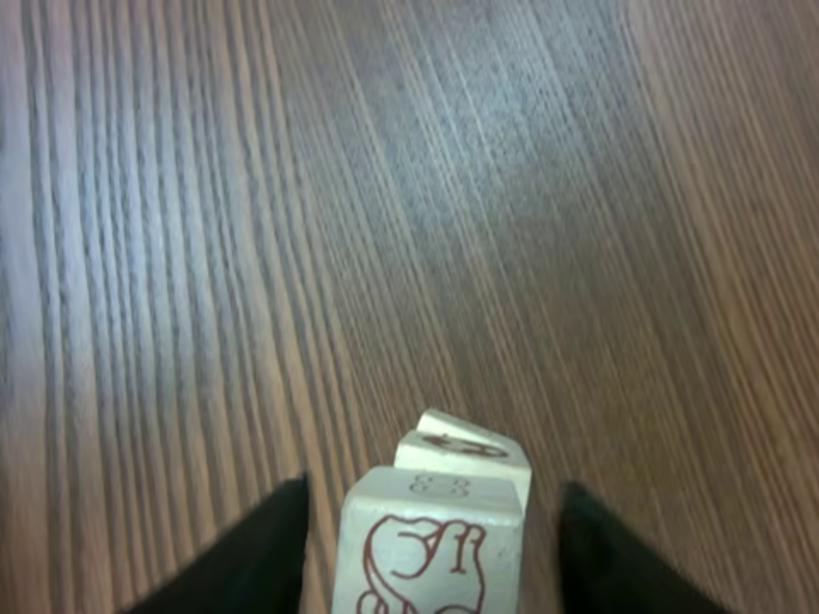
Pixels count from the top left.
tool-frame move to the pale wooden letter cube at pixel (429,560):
left: 0.0 centimeters; down: 0.4 centimeters; back: 0.8 centimeters
